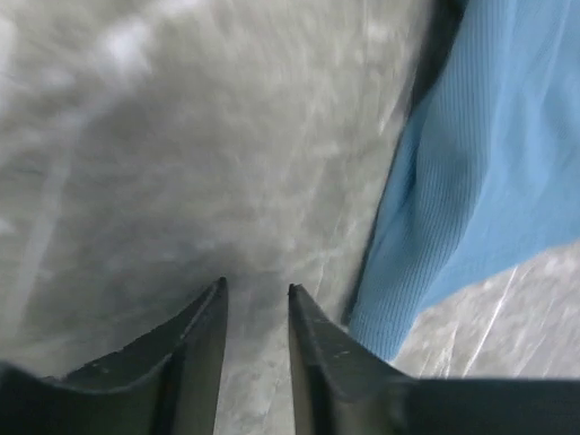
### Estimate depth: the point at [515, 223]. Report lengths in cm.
The camera is 24.2 cm from the point at [515, 223].

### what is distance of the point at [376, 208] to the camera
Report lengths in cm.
Around 18.8 cm.

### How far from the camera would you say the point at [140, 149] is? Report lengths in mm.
124 mm, roughly.

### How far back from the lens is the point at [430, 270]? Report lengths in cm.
Looks like 17.7 cm.

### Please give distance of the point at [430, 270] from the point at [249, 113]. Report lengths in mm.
The distance is about 94 mm.

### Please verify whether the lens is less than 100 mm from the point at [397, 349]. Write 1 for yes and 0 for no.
0

